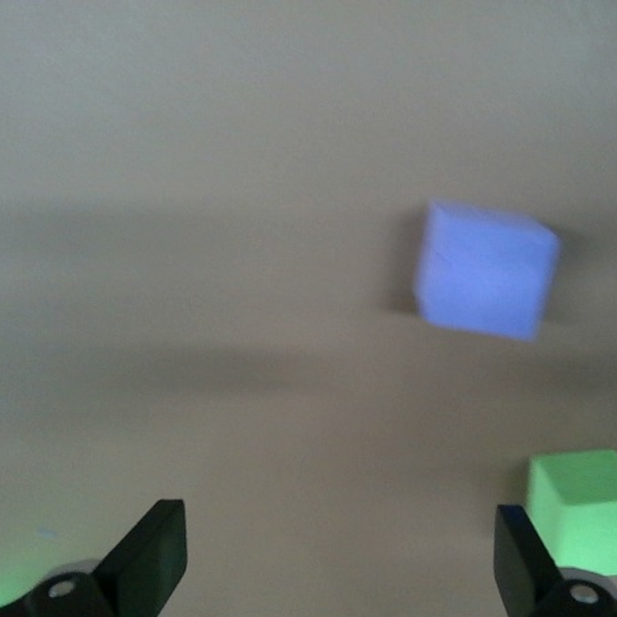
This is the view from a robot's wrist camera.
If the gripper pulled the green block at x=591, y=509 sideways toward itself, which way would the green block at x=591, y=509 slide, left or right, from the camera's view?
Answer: left
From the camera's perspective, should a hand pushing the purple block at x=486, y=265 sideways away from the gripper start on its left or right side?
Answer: left
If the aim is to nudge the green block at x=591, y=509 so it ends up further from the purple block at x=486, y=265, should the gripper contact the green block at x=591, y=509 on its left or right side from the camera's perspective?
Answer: left
